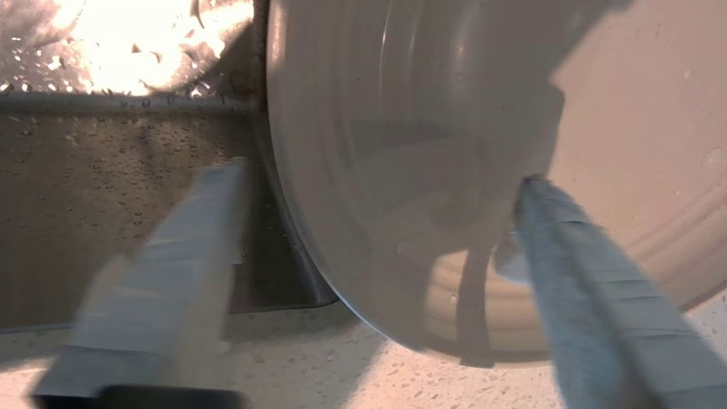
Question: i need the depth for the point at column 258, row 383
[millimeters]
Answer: 169 millimeters.

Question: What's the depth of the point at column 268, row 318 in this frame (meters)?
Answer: 0.162 meters.

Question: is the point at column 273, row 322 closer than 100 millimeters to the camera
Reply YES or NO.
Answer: NO.

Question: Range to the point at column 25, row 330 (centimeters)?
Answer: 14.4 centimeters.

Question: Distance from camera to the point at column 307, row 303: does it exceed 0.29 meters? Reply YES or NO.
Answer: NO.

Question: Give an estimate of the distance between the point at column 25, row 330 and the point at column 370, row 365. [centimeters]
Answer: 12.5 centimeters.

